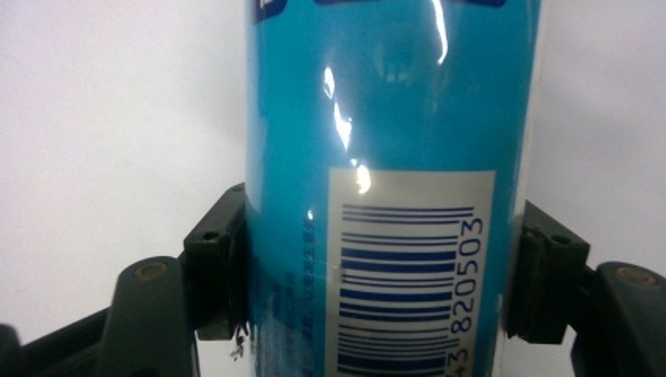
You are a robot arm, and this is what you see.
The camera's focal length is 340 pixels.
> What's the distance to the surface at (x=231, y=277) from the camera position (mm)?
72
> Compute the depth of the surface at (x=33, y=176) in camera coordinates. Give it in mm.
176
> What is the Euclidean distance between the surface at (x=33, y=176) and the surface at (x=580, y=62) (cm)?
26.7
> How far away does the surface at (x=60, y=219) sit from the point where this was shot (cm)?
17.6
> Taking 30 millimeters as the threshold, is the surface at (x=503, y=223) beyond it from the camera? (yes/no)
yes
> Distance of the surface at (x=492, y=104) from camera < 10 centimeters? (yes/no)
yes
